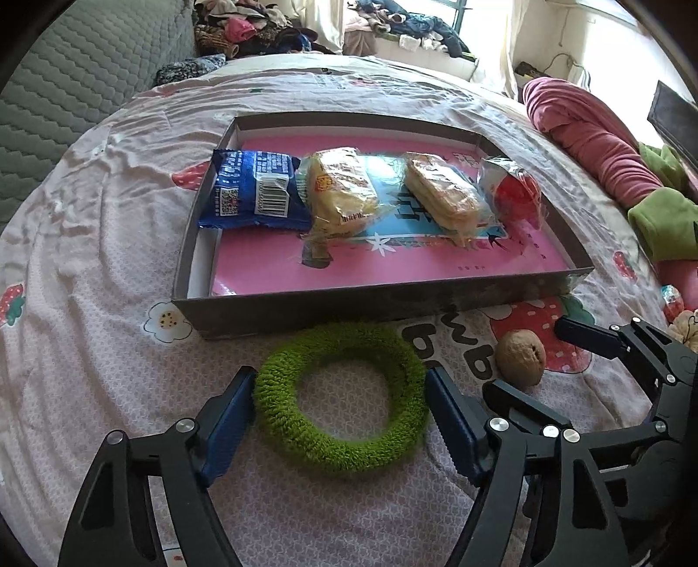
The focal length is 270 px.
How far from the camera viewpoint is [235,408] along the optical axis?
8.2 centimetres

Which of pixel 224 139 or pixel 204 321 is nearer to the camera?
pixel 204 321

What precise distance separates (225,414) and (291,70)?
723mm

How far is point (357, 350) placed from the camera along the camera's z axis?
0.124 meters

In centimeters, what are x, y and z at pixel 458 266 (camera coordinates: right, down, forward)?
(7.7, -2.2, 17.0)

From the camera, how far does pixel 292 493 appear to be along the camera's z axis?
0.090 m

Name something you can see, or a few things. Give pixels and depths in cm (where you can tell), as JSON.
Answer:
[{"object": "green cloth", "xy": [663, 218]}, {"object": "strawberry-print sheet", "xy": [87, 305]}, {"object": "fuzzy green ring", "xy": [340, 401]}, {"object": "shallow grey box", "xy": [393, 301], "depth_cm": 12.9}, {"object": "pink rolled blanket", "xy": [589, 131]}, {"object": "blue packet", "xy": [251, 192], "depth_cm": 14.9}]

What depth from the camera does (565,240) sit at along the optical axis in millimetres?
188

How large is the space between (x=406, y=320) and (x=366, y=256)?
0.047 metres

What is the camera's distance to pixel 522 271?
0.580 ft

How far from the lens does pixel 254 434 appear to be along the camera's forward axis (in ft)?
0.336

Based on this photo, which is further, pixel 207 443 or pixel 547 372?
pixel 547 372

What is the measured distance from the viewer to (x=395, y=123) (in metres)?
0.256

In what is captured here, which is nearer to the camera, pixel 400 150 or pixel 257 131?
pixel 257 131

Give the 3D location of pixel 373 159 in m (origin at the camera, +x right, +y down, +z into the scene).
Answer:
(0.027, -0.135, 0.234)

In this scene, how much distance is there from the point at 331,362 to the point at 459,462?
0.075 metres

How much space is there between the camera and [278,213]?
0.160 m

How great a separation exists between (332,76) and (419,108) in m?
0.282
